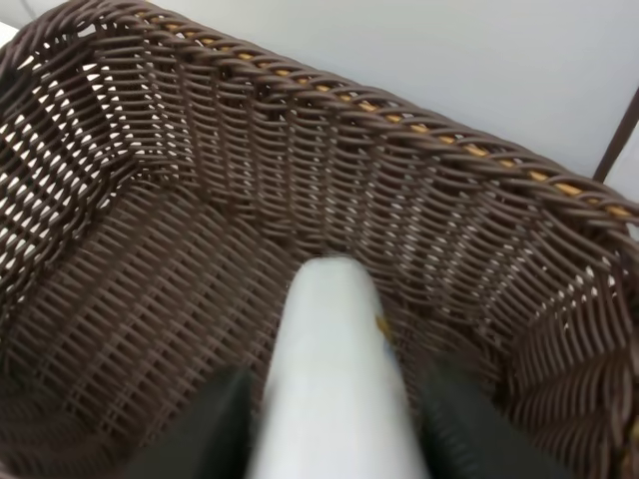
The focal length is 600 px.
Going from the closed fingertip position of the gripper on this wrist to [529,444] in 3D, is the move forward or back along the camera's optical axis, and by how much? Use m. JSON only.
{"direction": "back", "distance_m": 0.032}

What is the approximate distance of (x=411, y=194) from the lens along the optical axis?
0.822 ft

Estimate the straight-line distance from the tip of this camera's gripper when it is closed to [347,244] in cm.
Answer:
17.9

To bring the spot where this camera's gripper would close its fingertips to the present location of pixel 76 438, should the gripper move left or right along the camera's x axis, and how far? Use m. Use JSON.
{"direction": "left", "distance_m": 0.105}

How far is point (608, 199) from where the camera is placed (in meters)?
0.21

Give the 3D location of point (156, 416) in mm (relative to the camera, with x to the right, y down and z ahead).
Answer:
(-75, 80, 278)

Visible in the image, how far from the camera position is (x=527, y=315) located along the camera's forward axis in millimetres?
259

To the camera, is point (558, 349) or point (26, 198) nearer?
point (558, 349)

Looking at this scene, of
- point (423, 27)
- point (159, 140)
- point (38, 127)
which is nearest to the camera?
point (423, 27)

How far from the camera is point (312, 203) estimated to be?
29.1 centimetres

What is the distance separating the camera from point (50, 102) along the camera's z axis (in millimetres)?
291

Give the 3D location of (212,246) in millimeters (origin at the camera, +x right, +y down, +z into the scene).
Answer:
(-57, 2, 321)

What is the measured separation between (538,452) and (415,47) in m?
0.22

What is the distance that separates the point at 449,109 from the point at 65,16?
0.18 meters

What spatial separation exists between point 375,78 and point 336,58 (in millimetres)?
22

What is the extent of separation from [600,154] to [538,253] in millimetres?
63

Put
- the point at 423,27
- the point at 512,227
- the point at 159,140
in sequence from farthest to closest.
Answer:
the point at 159,140
the point at 423,27
the point at 512,227

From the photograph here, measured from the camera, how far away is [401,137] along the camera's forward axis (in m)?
0.23

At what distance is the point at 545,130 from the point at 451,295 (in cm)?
8.5

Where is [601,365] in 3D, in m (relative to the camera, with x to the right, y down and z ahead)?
(0.094, 0.041, 0.203)

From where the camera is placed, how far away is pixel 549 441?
0.698 feet

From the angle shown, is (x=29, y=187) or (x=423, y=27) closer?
(x=423, y=27)

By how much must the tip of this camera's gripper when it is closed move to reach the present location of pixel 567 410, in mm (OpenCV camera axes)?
(81, 28, 91)

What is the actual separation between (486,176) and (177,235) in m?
0.17

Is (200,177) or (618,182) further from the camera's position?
(200,177)

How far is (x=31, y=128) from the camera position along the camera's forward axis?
0.29 metres

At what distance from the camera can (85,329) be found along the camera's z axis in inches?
11.95
